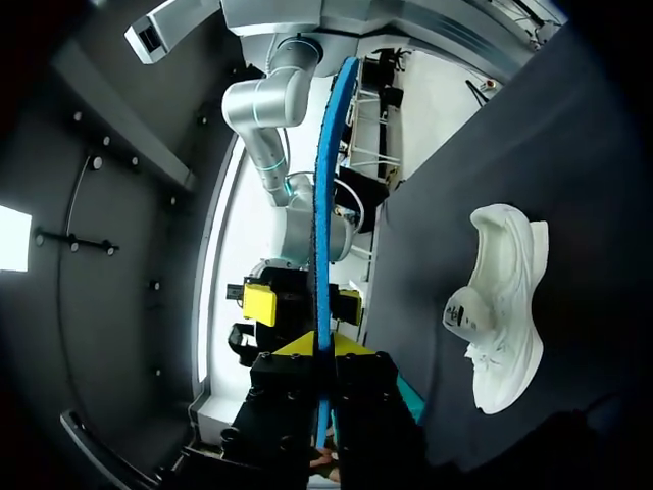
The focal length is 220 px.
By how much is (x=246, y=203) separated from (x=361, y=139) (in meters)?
2.263

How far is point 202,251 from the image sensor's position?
2734 millimetres

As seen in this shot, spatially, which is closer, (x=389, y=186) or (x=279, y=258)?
(x=279, y=258)

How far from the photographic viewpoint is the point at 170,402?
230.2 centimetres

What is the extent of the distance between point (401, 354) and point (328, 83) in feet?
15.585

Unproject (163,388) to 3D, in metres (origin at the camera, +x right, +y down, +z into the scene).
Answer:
(-2.672, 2.293, 2.254)

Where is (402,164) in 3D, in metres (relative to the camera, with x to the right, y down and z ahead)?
(1.077, -1.182, 2.683)

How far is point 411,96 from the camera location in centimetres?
235.1

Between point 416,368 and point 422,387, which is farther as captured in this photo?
point 416,368

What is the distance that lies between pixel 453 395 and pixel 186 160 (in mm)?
3870

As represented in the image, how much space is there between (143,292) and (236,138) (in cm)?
271.3

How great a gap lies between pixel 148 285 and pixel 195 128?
8.406ft

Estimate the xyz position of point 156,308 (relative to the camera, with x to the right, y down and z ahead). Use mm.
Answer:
(-2547, 886, 2447)

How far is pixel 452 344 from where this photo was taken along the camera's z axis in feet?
1.152

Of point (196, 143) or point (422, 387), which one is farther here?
point (196, 143)

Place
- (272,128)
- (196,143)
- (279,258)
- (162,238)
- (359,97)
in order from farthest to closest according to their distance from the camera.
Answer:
(359,97) > (196,143) > (162,238) > (272,128) > (279,258)

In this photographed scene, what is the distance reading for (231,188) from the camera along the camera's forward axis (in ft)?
10.107

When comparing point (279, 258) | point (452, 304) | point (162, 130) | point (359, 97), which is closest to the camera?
point (452, 304)

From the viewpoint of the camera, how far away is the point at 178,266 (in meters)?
2.747

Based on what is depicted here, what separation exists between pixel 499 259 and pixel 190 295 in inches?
135.45

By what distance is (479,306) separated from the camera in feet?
0.666

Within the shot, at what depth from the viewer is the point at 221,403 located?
9.014 feet

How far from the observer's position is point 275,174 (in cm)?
56.0
